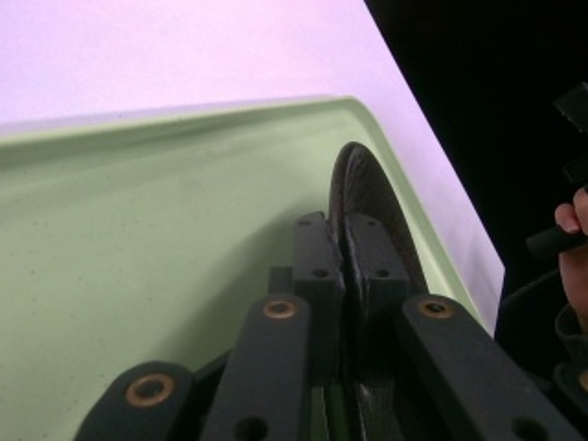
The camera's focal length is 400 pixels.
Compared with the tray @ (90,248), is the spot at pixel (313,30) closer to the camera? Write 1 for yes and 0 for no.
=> 0
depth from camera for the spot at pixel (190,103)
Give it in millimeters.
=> 182 millimeters
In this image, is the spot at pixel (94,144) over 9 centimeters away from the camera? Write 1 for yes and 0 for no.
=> 1
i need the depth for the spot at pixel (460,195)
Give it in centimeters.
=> 50.5 centimeters
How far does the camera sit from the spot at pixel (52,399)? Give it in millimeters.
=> 98 millimeters
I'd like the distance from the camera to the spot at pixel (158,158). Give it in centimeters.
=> 15.0 centimeters
